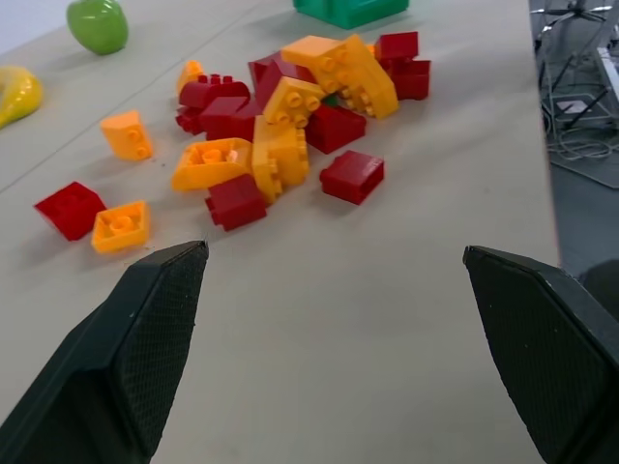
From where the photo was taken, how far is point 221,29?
1.845 feet

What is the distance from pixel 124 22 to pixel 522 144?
57.3 cm

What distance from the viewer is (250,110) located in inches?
11.35

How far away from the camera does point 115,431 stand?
0.199 feet

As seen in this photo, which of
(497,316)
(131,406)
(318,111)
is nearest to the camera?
(131,406)

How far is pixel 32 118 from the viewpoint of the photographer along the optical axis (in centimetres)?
43.3

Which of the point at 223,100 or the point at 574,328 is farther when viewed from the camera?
the point at 223,100

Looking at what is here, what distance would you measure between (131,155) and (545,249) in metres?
0.307

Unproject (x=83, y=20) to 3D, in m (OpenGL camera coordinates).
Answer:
(-0.312, 0.295, -0.520)

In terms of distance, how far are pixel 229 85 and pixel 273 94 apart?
0.089m

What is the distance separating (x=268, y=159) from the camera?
0.782 feet

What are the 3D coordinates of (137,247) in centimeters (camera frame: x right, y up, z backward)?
(-10.7, -0.9, -23.7)

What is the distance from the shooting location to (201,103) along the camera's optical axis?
1.074 ft

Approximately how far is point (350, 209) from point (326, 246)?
0.034m

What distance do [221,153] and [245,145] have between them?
0.018m

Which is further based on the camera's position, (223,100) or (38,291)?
(223,100)

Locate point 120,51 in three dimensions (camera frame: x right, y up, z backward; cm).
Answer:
(-28.2, 27.2, -56.3)

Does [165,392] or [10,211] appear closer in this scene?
[165,392]

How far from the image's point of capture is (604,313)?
2.53 inches

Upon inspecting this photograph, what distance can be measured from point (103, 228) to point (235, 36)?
0.398m

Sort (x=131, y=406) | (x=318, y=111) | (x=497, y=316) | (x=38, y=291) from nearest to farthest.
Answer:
(x=131, y=406) → (x=497, y=316) → (x=38, y=291) → (x=318, y=111)

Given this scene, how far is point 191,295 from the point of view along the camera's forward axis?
0.293 feet

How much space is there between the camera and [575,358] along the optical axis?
0.062m
